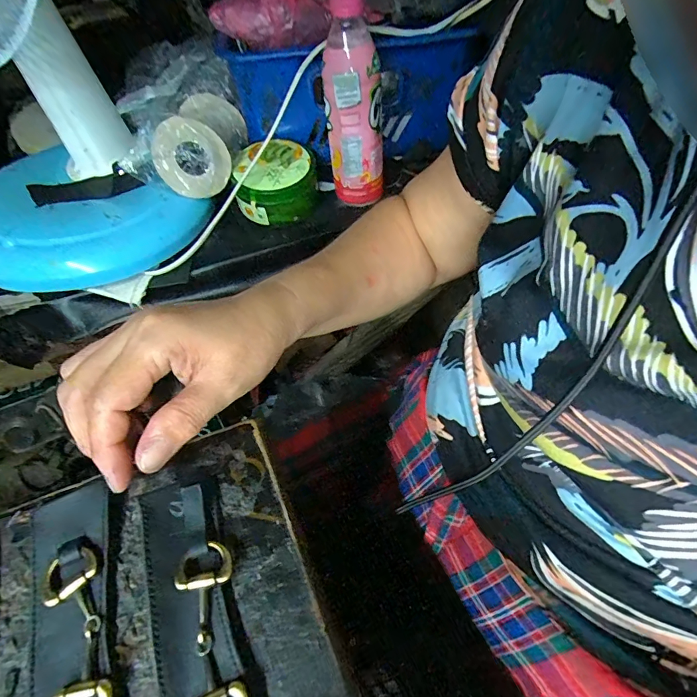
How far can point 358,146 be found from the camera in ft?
1.533

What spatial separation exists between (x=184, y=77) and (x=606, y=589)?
63.6cm

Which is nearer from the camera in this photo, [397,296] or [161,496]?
[161,496]

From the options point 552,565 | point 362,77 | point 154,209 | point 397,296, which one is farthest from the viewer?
point 154,209

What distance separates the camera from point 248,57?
0.445m

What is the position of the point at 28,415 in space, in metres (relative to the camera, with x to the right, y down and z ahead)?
(-0.588, 0.122, 0.758)

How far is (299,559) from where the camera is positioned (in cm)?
20.1

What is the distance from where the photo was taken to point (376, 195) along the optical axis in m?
0.523

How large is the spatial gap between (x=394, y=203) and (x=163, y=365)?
252 millimetres

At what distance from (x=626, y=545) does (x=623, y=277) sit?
0.138m

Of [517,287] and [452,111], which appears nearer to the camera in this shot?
[517,287]

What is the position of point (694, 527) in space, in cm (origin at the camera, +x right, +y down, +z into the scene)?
(15.0, 7.8, 17.9)

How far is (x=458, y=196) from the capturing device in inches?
11.25

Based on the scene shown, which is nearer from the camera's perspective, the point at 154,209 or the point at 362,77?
the point at 362,77

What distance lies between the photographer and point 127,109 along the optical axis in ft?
1.659

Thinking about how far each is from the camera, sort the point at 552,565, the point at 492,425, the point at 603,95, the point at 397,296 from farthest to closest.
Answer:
the point at 397,296 > the point at 492,425 > the point at 552,565 > the point at 603,95

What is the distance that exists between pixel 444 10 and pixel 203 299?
426 millimetres

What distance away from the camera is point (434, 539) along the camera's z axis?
0.995 feet

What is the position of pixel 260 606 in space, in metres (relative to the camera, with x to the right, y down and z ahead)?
(-0.041, 0.118, 0.189)

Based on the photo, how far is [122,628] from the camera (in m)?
0.186

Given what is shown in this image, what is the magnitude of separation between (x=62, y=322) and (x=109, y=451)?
14.80 inches

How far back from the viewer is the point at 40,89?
44.4 cm

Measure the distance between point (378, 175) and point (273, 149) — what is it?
0.133 metres
